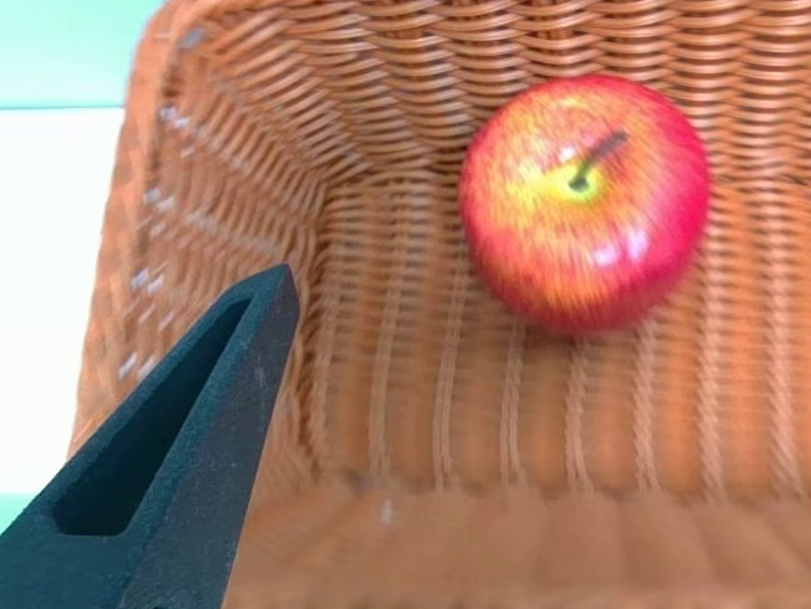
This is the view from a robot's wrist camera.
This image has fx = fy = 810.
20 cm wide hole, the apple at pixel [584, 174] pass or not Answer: Yes.
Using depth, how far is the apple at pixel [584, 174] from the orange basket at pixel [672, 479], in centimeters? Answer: Roughly 11.2 cm.
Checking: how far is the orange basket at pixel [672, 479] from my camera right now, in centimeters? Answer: The orange basket at pixel [672, 479] sits about 27.9 cm away.
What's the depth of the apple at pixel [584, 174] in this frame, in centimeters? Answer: It's roughly 23.2 cm from the lens.
